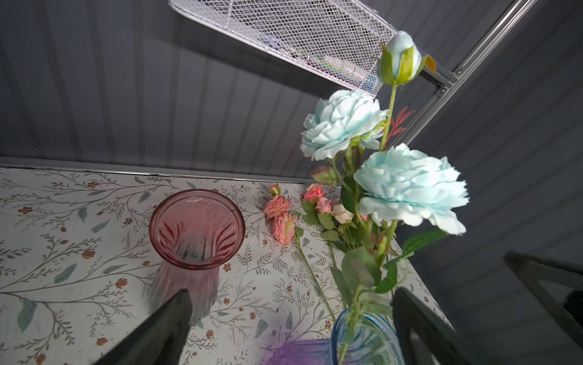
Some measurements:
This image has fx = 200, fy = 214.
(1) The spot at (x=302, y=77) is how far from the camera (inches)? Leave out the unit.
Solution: 19.5
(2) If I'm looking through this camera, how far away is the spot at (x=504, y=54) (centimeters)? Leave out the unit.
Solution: 56.9
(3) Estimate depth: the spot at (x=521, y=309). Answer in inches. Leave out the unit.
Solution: 20.4
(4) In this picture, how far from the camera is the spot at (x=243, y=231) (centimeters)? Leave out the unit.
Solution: 25.1
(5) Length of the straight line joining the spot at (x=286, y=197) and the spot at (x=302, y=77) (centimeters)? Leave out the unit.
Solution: 32.1
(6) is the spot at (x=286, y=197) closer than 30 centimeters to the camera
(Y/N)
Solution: N.
